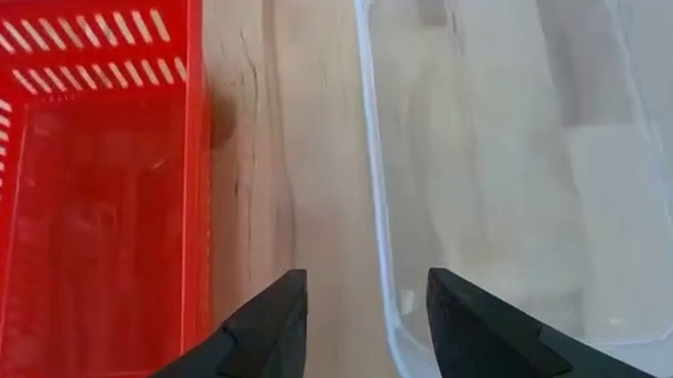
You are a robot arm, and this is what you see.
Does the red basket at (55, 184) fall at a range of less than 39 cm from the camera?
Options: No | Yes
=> Yes
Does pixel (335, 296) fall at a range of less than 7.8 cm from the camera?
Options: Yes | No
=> No
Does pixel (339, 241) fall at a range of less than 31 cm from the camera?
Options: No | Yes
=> Yes
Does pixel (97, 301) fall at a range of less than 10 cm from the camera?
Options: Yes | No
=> No
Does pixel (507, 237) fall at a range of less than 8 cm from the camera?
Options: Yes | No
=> No
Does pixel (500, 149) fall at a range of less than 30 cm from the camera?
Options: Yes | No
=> Yes
